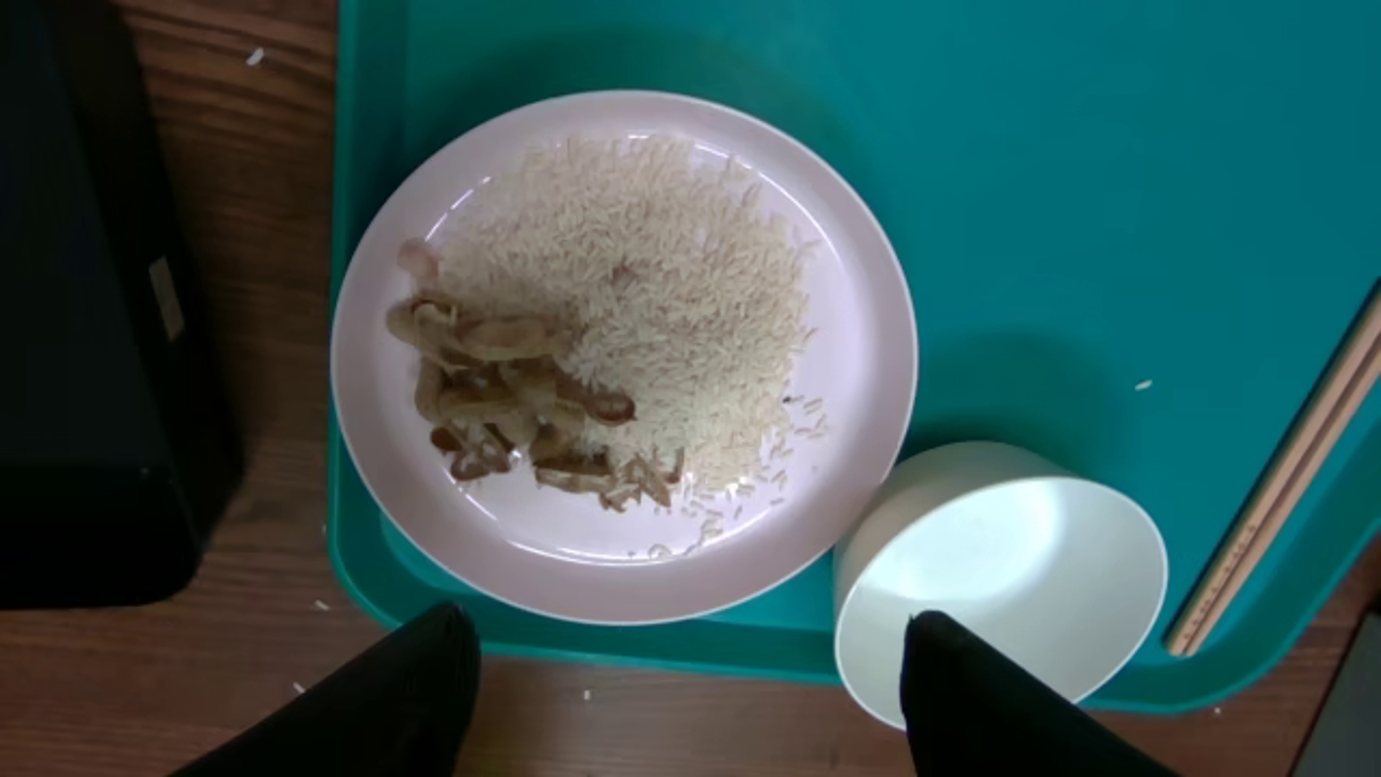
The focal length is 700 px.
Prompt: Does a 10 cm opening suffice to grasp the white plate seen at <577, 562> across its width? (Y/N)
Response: N

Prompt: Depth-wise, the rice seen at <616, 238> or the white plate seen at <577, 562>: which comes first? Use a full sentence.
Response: Of the rice seen at <616, 238> and the white plate seen at <577, 562>, the camera is closer to the rice.

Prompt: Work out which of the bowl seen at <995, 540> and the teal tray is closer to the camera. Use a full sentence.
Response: Out of the bowl seen at <995, 540> and the teal tray, closest to the camera is the teal tray.

